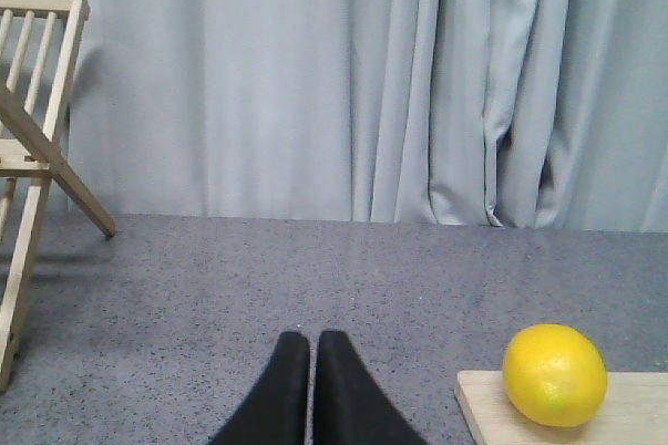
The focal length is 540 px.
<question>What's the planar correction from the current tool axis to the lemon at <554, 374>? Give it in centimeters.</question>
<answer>Move the gripper 15.7 cm right and 14.7 cm down.</answer>
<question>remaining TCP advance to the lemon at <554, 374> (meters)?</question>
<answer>About 0.194 m, forward only.</answer>
